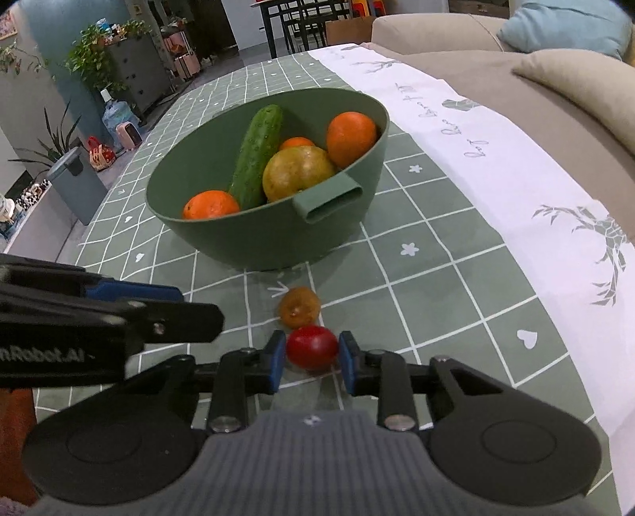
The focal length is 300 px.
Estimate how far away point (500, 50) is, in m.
0.591
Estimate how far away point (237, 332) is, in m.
0.199
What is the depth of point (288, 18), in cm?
246.5
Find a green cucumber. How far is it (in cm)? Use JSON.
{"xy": [256, 155], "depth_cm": 24.4}
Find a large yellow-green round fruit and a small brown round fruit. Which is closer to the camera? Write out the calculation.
Large yellow-green round fruit: pixel (298, 173), depth ≈ 20.7 cm
Small brown round fruit: pixel (299, 307), depth ≈ 17.8 cm
Compare the depths: 17.8 < 20.7
Closer: small brown round fruit
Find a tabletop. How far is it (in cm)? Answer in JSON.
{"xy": [437, 286], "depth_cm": 18.7}
